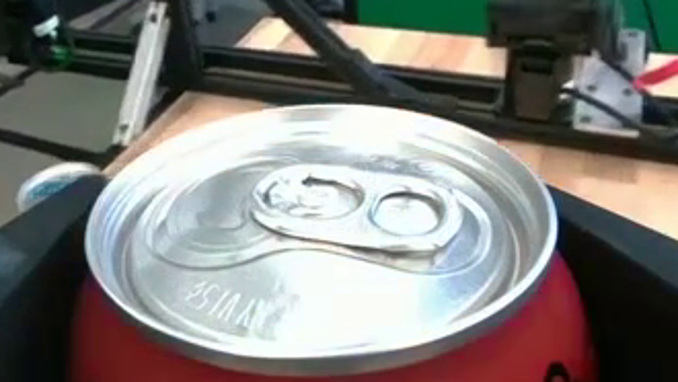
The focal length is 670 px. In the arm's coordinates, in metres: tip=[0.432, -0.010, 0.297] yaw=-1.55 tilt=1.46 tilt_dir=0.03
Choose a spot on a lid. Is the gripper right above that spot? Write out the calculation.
Lid: pixel (319, 239)
Going straight down, the gripper lands at: (327, 211)
Offset right in the image ≈ -0.002 m
Offset up in the image ≈ -0.027 m
Image right, in the arm's axes = (cos(yaw), sin(yaw)) = (cos(-1.55), sin(-1.55)) = (0.021, -1.000)
Image up, in the arm's axes = (-sin(yaw), cos(yaw)) = (1.000, 0.021)
Move = offset right × image right + offset up × image up = -0.002 × (0.021, -1.000) + (-0.027) × (1.000, 0.021) = (-0.027, 0.001) m
New position = tip + move = (0.432, -0.010) + (-0.027, 0.001) = (0.405, -0.009) m
Length of the move = √((-0.027)² + 0.001²) = 0.027 m
Lined up (within 0.02 m)? 0.027 ≥ 0.02, so no
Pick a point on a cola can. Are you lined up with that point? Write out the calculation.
Cola can: pixel (333, 323)
Going straight down, the gripper lands at: (327, 211)
Offset right in the image ≈ -0.002 m
Offset up in the image ≈ -0.039 m
Image right, in the arm's axes = (cos(yaw), sin(yaw)) = (cos(-1.55), sin(-1.55)) = (0.021, -1.000)
Image up, in the arm's axes = (-sin(yaw), cos(yaw)) = (1.000, 0.021)
Move = offset right × image right + offset up × image up = -0.002 × (0.021, -1.000) + (-0.039) × (1.000, 0.021) = (-0.039, 0.001) m
New position = tip + move = (0.432, -0.010) + (-0.039, 0.001) = (0.393, -0.009) m
Length of the move = √((-0.039)² + 0.001²) = 0.039 m
Lined up (within 0.02 m)? 0.039 ≥ 0.02, so no
